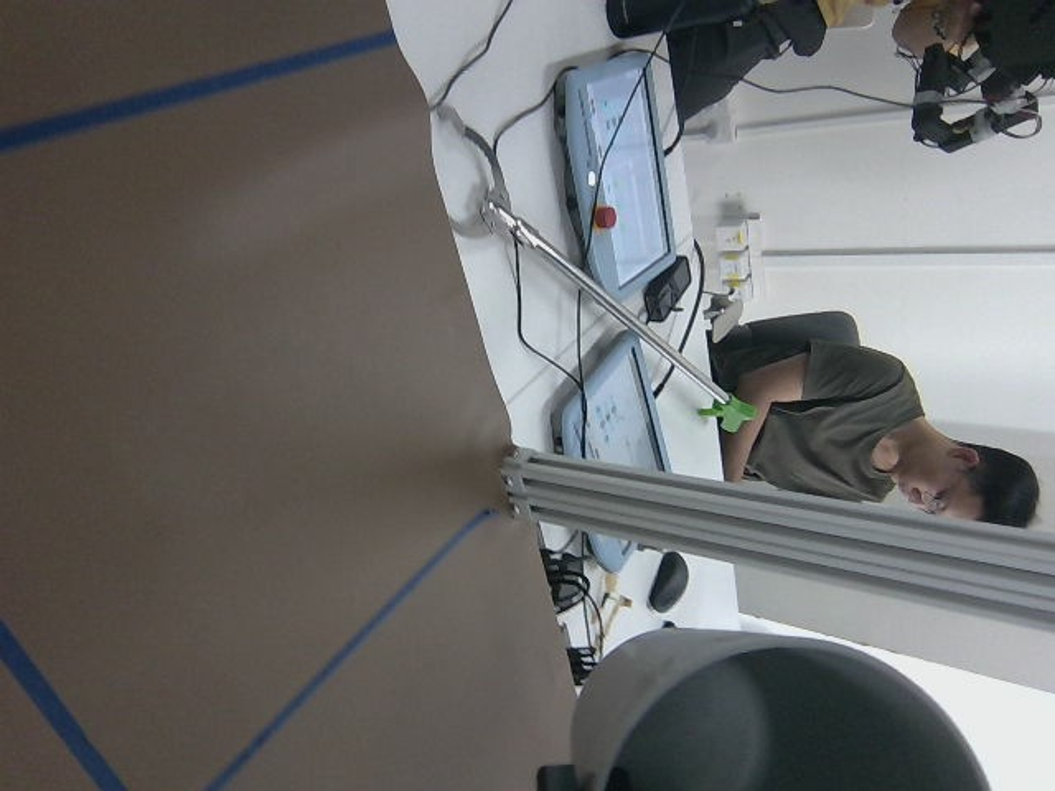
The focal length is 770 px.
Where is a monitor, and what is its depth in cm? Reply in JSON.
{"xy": [620, 196], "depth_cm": 99.4}
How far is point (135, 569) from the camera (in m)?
0.425
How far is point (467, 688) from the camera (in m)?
0.693
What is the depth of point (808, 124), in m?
2.231
